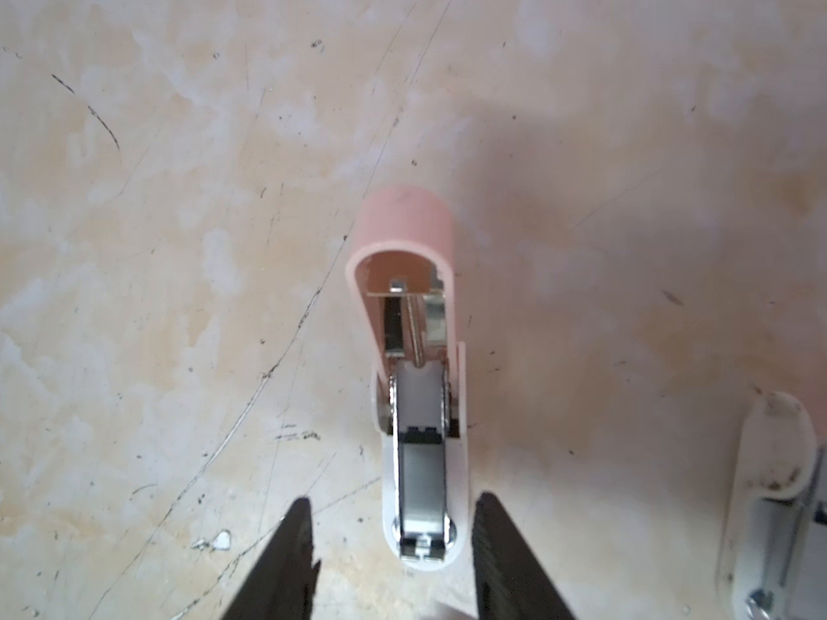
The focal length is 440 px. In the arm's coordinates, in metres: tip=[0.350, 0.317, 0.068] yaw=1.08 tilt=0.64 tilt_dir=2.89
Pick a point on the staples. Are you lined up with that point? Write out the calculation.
Staples: at (422, 483)
Going straight down, the gripper lands at: (405, 480)
Offset right in the picture ≈ 0.005 m
Offset up in the picture ≈ -0.001 m
Picture right, in the arm's axes = (cos(yaw), sin(yaw)) = (cos(1.08), sin(1.08)) = (0.471, 0.882)
Picture up, in the arm's axes = (-sin(yaw), cos(yaw)) = (-0.882, 0.471)
Move = offset right × picture right + offset up × picture up = 0.005 × (0.471, 0.882) + (-0.001) × (-0.882, 0.471) = (0.003, 0.004) m
Target = tip + move = (0.350, 0.317) + (0.003, 0.004) = (0.353, 0.321) m
Distance to move = √(0.003² + 0.004²) = 0.005 m
Lined up (within 0.02 m)? 0.005 < 0.02, so yes
